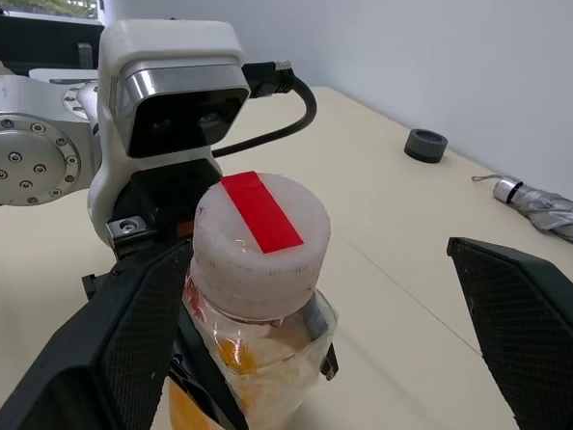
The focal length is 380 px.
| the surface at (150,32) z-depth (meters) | 0.123 |
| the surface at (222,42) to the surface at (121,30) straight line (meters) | 0.033 |
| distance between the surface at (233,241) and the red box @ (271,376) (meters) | not in frame |
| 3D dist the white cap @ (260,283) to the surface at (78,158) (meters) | 0.163 |
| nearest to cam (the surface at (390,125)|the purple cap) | not in frame |
